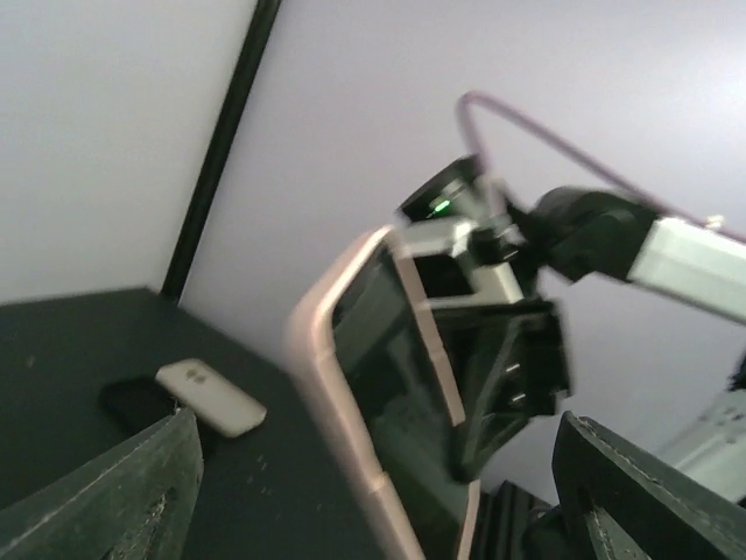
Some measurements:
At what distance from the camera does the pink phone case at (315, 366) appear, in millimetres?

128

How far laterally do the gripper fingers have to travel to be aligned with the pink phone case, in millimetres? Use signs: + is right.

-17

